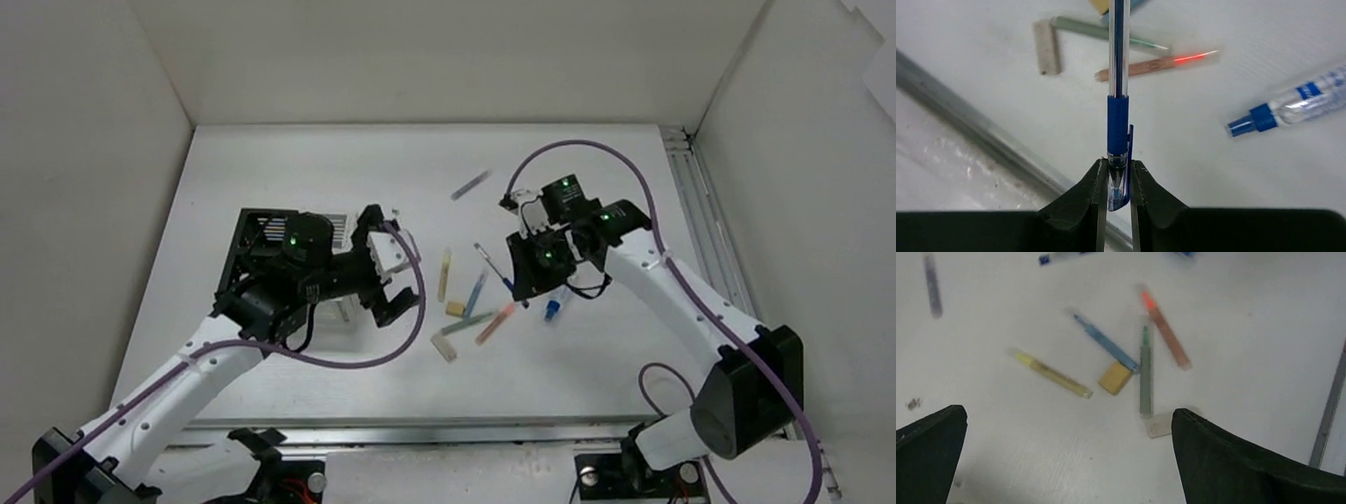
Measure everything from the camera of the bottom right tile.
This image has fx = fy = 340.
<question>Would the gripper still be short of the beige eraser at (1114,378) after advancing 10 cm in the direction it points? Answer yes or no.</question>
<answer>Yes</answer>
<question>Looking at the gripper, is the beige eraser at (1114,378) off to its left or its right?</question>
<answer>Right, I think.</answer>
